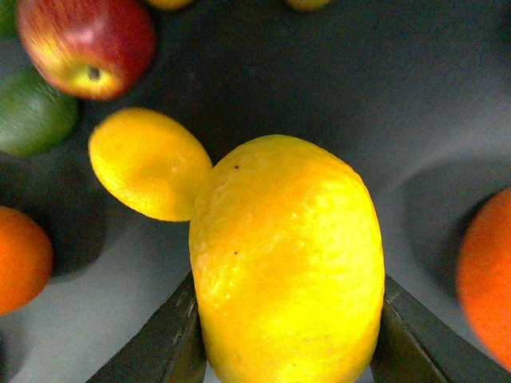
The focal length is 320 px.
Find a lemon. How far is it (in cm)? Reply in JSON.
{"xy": [287, 263], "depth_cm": 6.8}
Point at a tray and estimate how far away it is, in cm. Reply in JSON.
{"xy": [319, 72], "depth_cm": 20.6}
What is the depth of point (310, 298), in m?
0.068
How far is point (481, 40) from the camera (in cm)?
17.8
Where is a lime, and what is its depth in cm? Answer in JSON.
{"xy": [33, 112], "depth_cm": 22.5}
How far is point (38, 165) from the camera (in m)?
0.285
